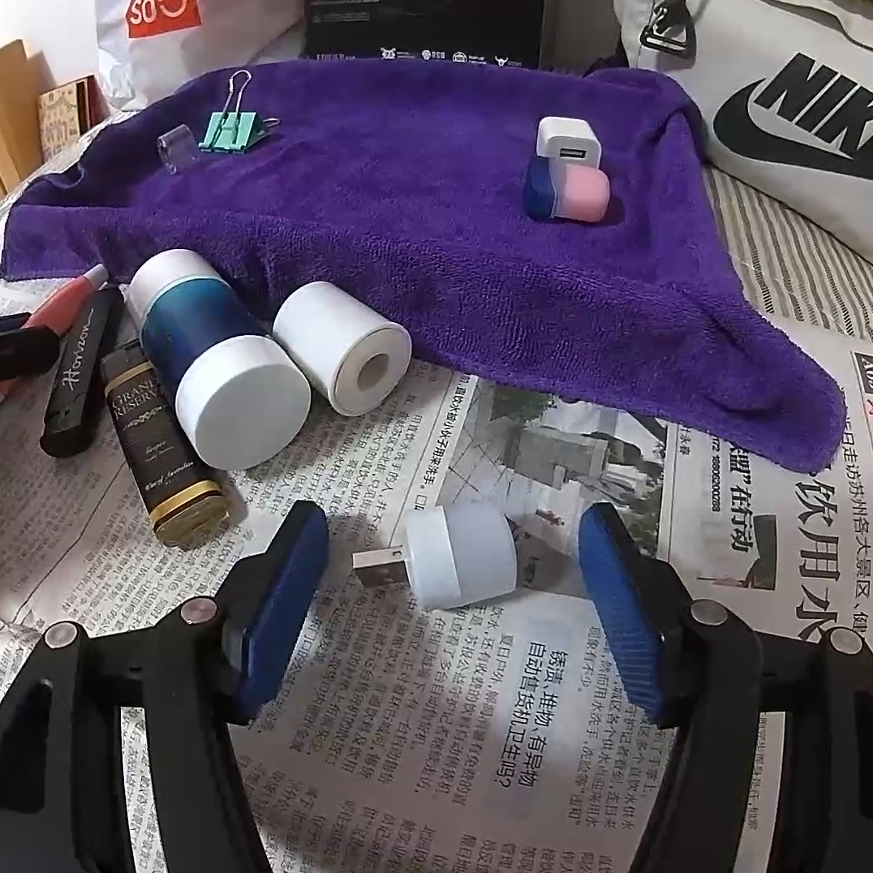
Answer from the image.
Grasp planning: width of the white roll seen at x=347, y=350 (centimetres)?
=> 2.6
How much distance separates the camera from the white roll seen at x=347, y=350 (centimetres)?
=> 12.5
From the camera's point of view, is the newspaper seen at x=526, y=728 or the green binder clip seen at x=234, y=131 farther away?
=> green binder clip
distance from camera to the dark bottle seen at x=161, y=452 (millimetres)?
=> 125
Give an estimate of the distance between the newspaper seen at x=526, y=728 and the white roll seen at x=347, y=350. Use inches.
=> 3.9
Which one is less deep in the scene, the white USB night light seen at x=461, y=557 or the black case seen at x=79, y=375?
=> white USB night light
